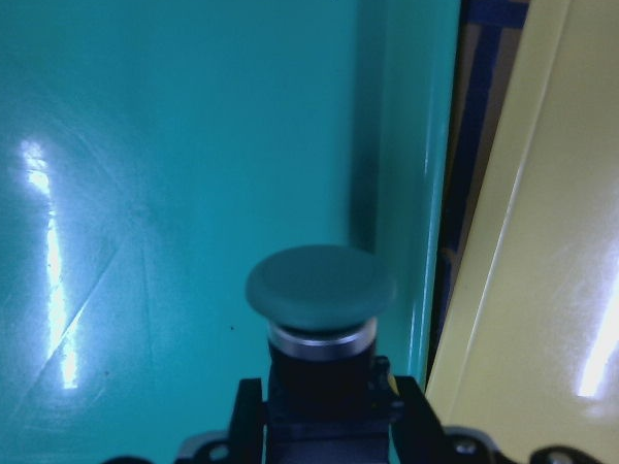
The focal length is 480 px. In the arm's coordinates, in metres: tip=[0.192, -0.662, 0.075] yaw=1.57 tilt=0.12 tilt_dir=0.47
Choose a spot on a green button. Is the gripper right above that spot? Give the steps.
Green button: pixel (319, 289)
Where the gripper would land: (326, 405)
Offset right in the image: about -0.003 m
Offset up in the image: about 0.047 m
Image right, in the arm's axes = (cos(yaw), sin(yaw)) = (cos(1.57), sin(1.57)) = (0.001, 1.000)
Image up, in the arm's axes = (-sin(yaw), cos(yaw)) = (-1.000, 0.001)
Move = offset right * image right + offset up * image up = -0.003 * (0.001, 1.000) + 0.047 * (-1.000, 0.001) = (-0.047, -0.003) m
Target = tip + move = (0.192, -0.662) + (-0.047, -0.003) = (0.145, -0.665) m
Distance to move = sqrt((-0.047)^2 + (-0.003)^2) = 0.047 m
Lined up (within 0.02 m)? 0.047 >= 0.02, so no
